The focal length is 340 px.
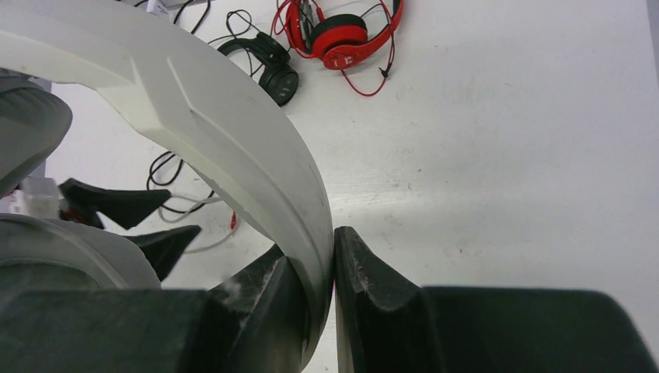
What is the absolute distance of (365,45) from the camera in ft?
1.641

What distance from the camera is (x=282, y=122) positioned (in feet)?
0.350

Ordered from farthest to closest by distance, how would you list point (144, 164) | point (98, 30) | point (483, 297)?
point (144, 164) > point (98, 30) > point (483, 297)

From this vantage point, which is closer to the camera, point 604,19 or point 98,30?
point 98,30

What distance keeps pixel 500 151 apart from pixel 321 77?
0.306 metres

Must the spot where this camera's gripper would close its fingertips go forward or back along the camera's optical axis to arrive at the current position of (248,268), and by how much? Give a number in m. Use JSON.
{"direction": "back", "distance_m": 0.059}

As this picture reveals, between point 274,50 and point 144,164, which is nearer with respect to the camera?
point 274,50

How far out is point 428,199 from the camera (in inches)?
19.86

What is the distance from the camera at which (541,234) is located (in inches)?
18.02

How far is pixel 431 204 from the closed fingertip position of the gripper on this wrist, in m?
0.387

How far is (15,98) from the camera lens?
0.106 m

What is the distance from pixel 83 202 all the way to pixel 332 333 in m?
0.387

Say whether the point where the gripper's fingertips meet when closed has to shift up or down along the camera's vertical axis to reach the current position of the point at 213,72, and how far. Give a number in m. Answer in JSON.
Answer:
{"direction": "up", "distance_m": 0.049}

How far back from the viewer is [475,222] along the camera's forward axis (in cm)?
48.3

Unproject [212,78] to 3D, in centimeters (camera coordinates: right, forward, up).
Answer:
(-3.0, 8.9, 2.9)

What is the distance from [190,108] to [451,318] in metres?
0.072

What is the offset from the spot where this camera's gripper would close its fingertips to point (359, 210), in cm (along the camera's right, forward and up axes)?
(5.4, 38.3, -2.1)

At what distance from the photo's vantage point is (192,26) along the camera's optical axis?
26.10 inches

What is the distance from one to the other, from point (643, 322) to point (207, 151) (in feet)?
1.867

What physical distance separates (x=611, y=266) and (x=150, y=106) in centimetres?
55.6

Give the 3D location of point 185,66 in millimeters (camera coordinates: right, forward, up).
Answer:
(-36, 85, 30)

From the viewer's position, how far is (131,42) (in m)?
0.080

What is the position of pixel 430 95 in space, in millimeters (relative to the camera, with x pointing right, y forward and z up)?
(161, 521, 140)

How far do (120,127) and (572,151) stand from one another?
0.797 meters

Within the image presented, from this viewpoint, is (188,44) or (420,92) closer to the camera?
(188,44)

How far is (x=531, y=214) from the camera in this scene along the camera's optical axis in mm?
464

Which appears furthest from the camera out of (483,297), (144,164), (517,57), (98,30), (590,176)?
(144,164)
